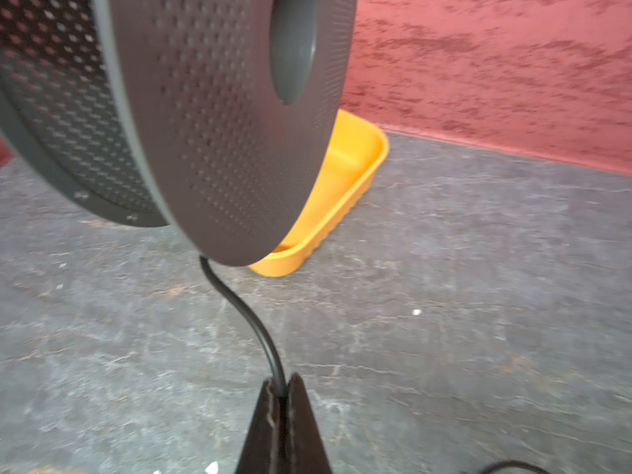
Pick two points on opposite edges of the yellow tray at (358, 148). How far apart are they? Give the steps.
Actual size ≈ 22.8 cm
Opposite edges: (280, 276), (369, 122)
Size in pixels = √((369 − 280)² + (276 − 122)²) = 178 px
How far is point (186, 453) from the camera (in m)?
0.267
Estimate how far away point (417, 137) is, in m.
0.482
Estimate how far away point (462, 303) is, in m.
0.329
